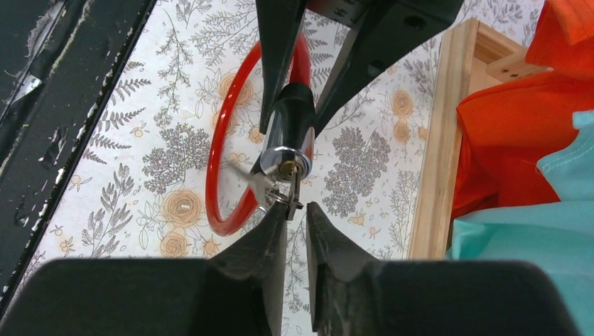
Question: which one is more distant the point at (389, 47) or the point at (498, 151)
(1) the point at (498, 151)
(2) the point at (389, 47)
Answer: (1) the point at (498, 151)

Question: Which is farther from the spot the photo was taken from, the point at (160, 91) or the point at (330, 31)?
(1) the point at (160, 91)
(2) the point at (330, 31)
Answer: (2) the point at (330, 31)

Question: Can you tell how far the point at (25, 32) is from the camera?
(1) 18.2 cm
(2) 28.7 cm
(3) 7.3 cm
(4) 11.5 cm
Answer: (2) 28.7 cm

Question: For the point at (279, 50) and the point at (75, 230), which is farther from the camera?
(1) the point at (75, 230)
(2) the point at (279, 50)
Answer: (1) the point at (75, 230)

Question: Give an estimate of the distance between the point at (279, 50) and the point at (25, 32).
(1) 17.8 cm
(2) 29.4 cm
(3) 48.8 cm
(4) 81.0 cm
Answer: (2) 29.4 cm

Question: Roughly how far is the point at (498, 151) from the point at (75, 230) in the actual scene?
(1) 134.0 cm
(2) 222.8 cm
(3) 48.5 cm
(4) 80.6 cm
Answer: (3) 48.5 cm

